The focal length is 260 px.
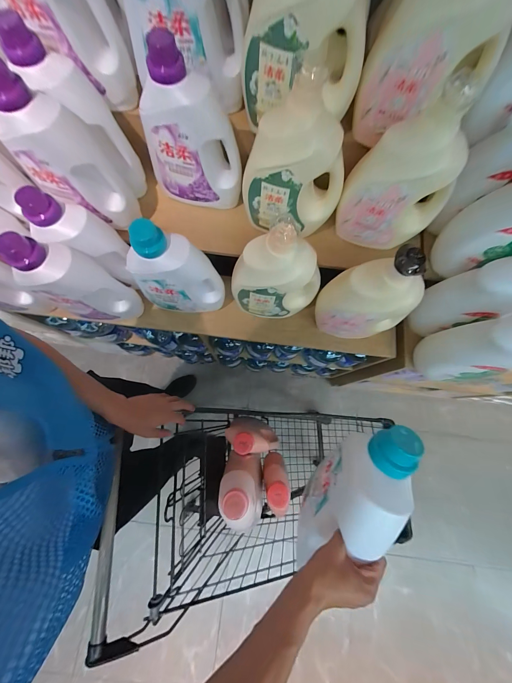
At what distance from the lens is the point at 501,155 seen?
54.9 centimetres

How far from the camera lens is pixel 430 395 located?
1.350 m

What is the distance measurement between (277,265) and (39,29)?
0.624 metres

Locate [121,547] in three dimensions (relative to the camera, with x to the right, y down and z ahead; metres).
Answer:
(-0.655, 1.003, 1.291)

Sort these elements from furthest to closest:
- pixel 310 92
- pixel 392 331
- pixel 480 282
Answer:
pixel 392 331
pixel 480 282
pixel 310 92

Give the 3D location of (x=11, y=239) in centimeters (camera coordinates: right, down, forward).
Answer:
(-46.4, -19.4, 50.3)

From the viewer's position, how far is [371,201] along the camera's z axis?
59.0 cm

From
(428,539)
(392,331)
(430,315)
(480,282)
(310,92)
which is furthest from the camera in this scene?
(428,539)

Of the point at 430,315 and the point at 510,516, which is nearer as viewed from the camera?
the point at 430,315

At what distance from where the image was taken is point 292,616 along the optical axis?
31.5 centimetres

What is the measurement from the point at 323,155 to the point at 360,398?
4.067 feet

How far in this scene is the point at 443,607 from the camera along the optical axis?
1.212 meters

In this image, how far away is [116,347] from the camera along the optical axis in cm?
121.4

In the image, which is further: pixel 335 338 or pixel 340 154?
pixel 335 338

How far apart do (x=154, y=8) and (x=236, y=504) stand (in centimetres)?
102.2

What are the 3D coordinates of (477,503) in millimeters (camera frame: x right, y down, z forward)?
(1203, 879, 1439)

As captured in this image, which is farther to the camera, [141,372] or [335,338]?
[141,372]

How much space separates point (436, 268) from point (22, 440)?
2.893 feet

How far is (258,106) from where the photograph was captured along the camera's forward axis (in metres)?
0.563

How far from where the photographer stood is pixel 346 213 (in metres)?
0.652

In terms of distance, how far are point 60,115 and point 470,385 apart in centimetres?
147.3

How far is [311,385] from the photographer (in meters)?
1.455

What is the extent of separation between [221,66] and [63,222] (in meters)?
0.492
